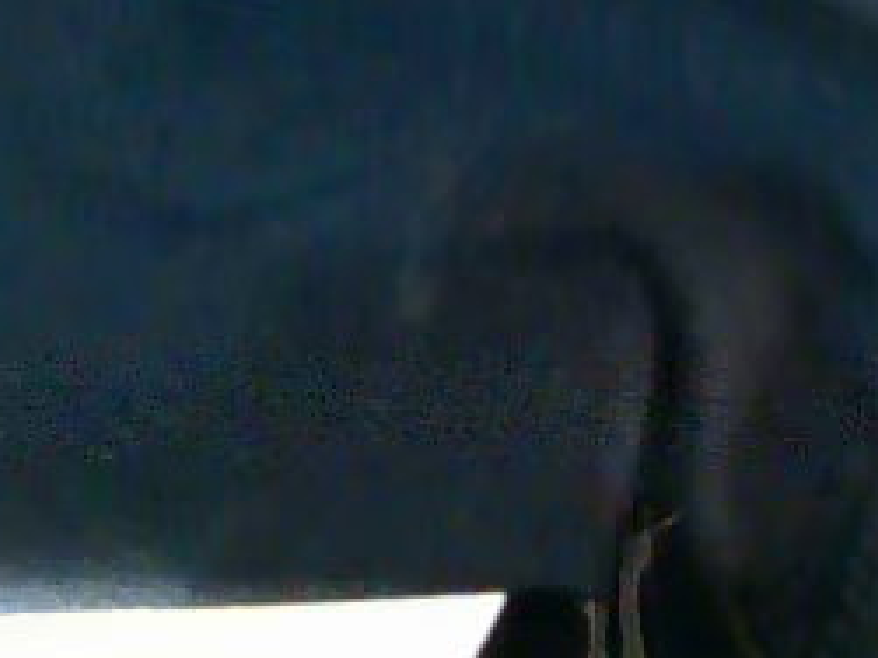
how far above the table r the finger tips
around 7.3 cm
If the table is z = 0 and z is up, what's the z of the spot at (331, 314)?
around 0.0 cm
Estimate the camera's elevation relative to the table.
around 13.8 cm
